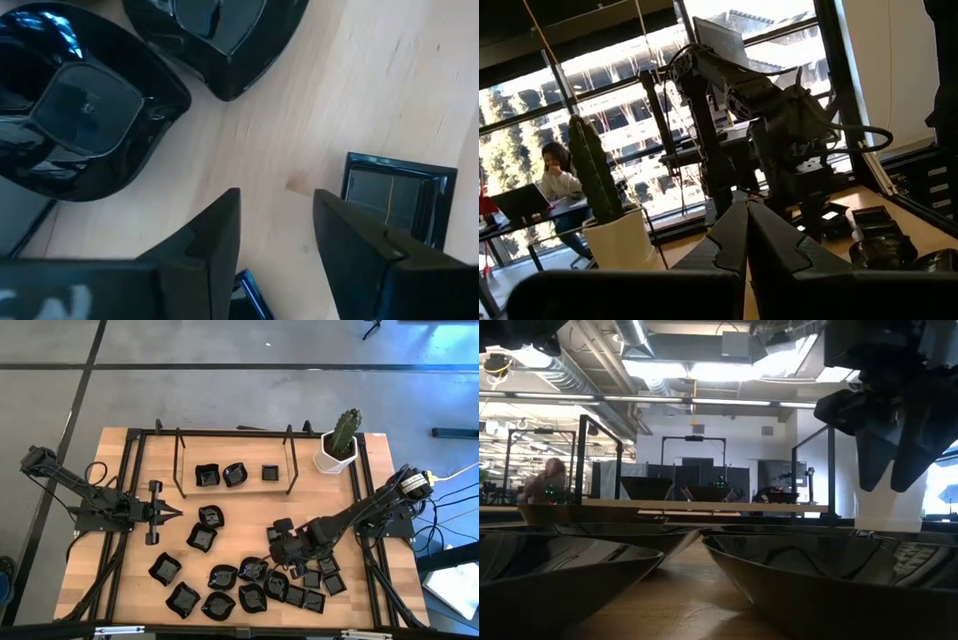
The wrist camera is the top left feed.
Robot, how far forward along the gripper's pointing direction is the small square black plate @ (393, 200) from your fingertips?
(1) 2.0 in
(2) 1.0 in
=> (1)
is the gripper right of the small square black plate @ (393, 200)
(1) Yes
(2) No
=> (2)
